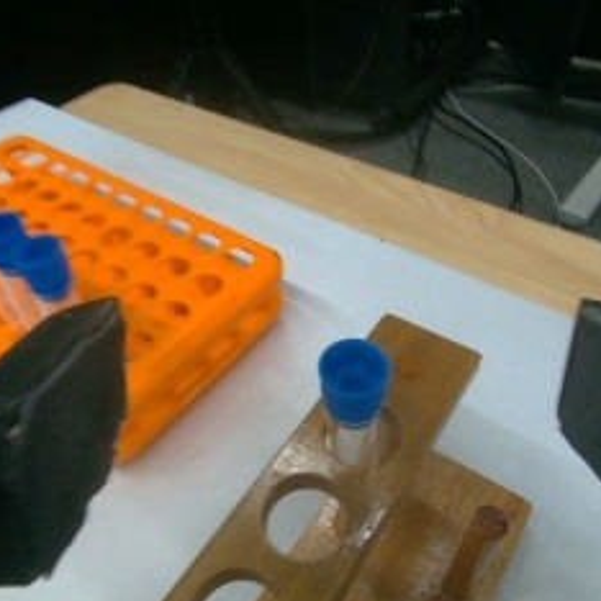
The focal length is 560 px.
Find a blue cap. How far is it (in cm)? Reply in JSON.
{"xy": [353, 363], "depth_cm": 13.3}
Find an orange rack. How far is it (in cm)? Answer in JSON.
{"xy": [191, 276], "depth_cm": 26.9}
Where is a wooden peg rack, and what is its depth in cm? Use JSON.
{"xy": [358, 535], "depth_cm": 14.1}
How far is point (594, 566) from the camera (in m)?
0.21
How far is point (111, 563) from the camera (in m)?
0.22
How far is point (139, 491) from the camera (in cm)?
24.5
